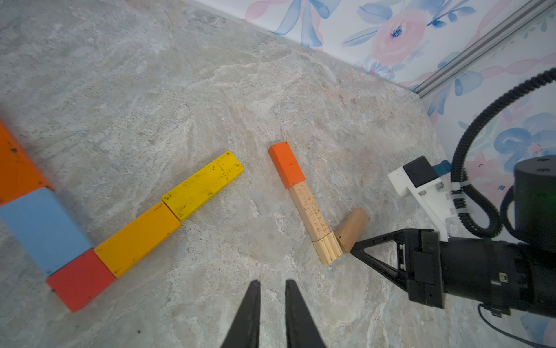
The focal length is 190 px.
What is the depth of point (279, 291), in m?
0.222
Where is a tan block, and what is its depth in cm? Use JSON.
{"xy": [348, 235], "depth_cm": 27.9}
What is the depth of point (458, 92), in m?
0.576
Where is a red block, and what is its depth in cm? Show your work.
Location: (80, 280)
Opposite edges: (68, 264), (94, 297)
Apparent size = sqrt((94 - 68)**2 + (297 - 264)**2) = 42 px
True size ~ 3.1 cm
Distance = focal length * true size / apparent size = 190 * 3.1 / 42 = 14.0 cm
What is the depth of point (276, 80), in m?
0.344
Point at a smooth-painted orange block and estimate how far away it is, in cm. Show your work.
Location: (281, 152)
Opposite edges: (276, 144), (295, 183)
Apparent size = sqrt((295 - 276)**2 + (183 - 144)**2) = 43 px
True size ~ 5.9 cm
Distance = focal length * true size / apparent size = 190 * 5.9 / 43 = 26.1 cm
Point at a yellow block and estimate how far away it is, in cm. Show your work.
Location: (190, 195)
Opposite edges: (171, 210), (235, 157)
Apparent size = sqrt((235 - 171)**2 + (210 - 157)**2) = 83 px
True size ~ 8.8 cm
Distance = focal length * true size / apparent size = 190 * 8.8 / 83 = 20.1 cm
